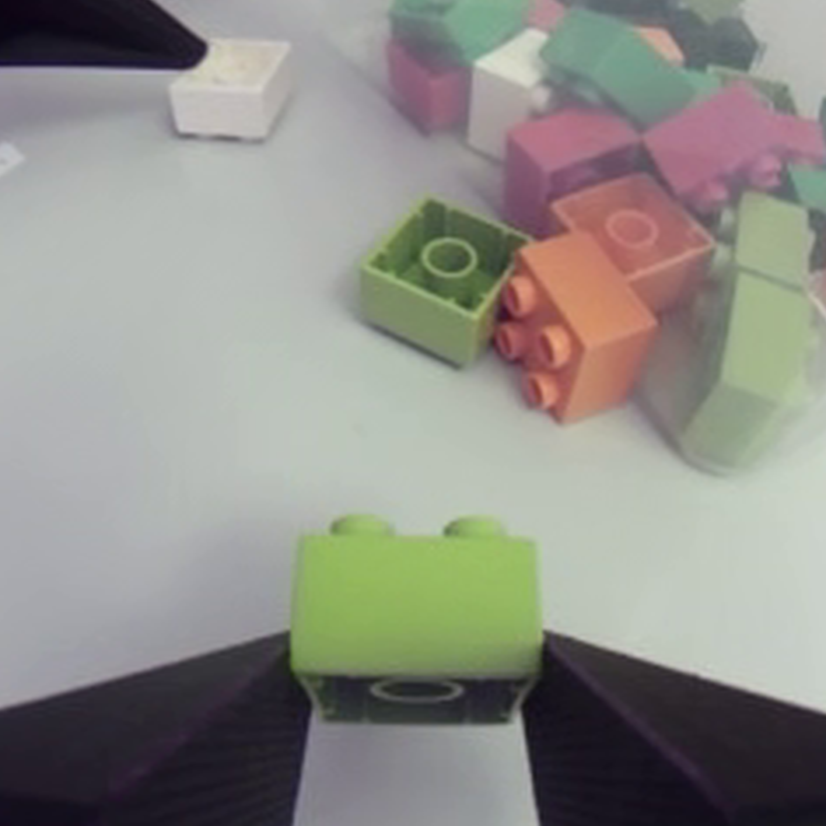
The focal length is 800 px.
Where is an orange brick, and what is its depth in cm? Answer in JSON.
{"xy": [579, 323], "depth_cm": 17.0}
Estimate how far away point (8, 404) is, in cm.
18.8
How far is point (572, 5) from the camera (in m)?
0.155
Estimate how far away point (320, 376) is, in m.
0.196
